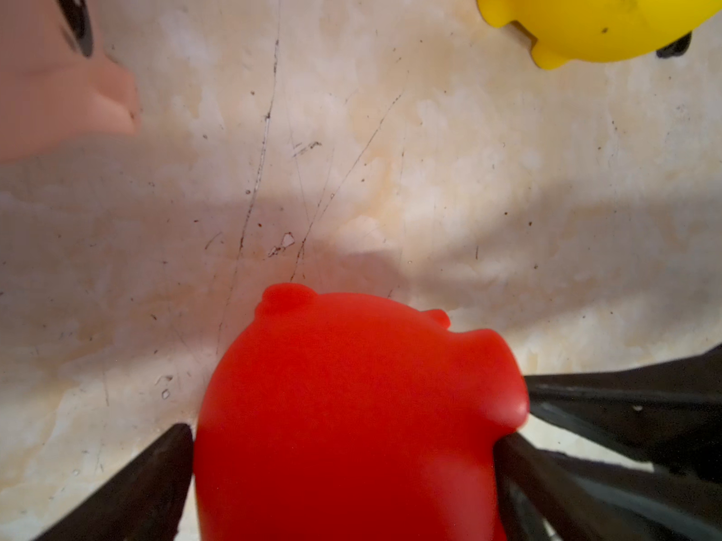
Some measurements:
For this image, determine the depth of the surface at column 489, row 321.
[A] 20.8 centimeters
[B] 12.9 centimeters
[C] 7.9 centimeters
A
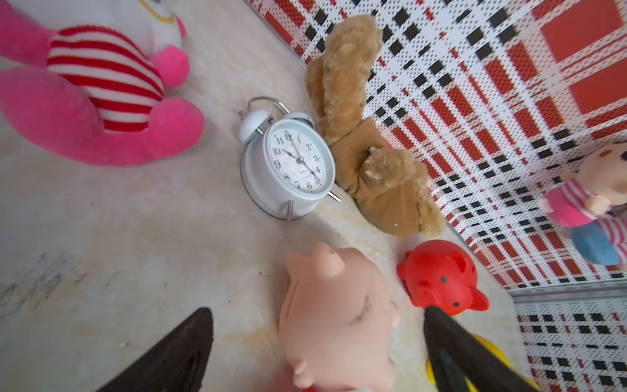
For this image, determine the depth of the surface at column 458, row 34.
[A] 38.9 centimeters
[B] 22.9 centimeters
[C] 13.5 centimeters
[D] 7.9 centimeters
A
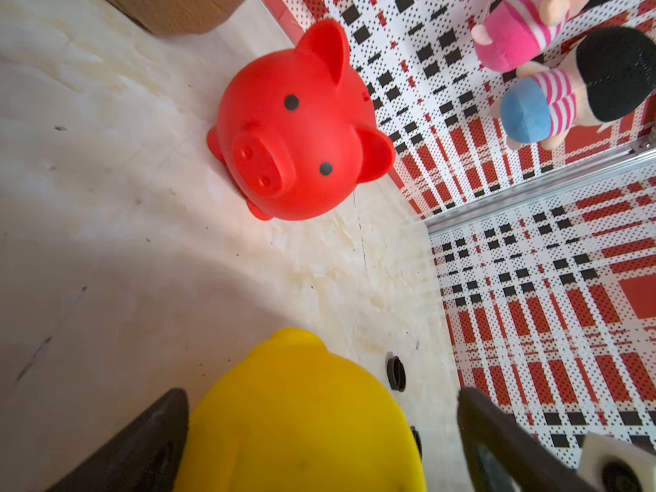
For this image, determine the depth of the surface at column 440, row 396.
[A] 44.8 centimeters
[B] 14.6 centimeters
[C] 25.5 centimeters
A
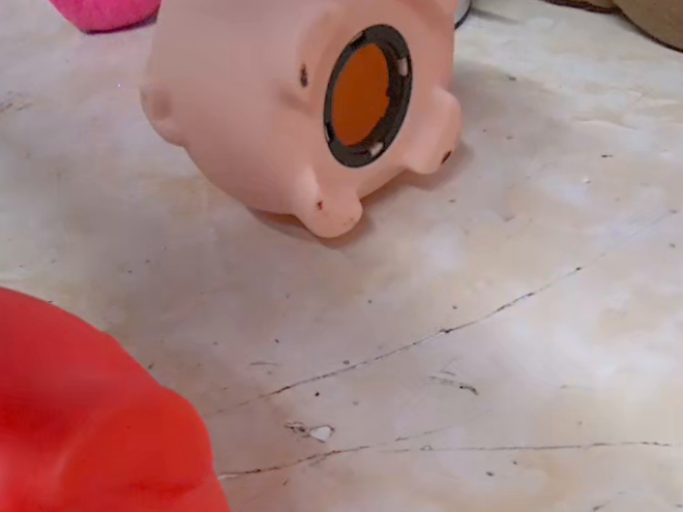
For this image, determine the depth of the surface at column 574, row 479.
[A] 19.0 centimeters
[B] 10.5 centimeters
A
